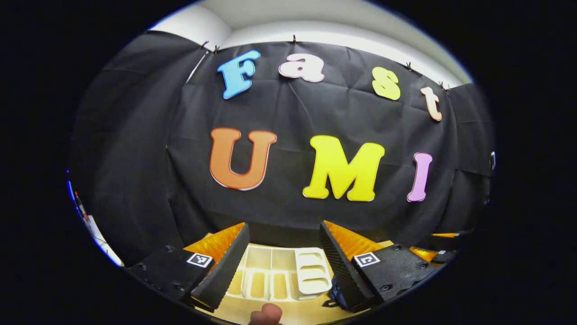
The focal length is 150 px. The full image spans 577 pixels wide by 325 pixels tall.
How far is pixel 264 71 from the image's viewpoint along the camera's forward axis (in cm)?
53.8

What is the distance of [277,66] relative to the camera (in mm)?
529

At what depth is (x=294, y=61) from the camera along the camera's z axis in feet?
1.716

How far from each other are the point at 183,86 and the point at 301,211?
962mm

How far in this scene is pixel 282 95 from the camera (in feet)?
1.770

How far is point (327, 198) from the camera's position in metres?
0.533

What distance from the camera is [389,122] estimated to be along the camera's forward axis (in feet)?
1.684

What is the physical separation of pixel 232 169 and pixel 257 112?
0.930 ft

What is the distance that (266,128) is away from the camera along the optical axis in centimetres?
55.1

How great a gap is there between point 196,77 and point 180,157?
0.513 metres

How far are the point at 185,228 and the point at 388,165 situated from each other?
1.116 m

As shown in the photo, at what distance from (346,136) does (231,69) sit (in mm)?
663

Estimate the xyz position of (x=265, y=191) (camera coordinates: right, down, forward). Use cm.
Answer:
(-8.7, 12.0, 54.9)

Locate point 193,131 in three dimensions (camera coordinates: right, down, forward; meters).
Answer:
(-0.442, -0.174, 0.551)

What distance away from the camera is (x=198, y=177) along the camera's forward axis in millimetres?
565

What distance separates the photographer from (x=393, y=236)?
0.534 m

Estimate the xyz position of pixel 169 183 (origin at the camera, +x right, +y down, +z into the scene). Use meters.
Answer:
(-0.634, 0.114, 0.565)

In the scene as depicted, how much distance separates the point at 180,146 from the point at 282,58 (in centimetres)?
70.6
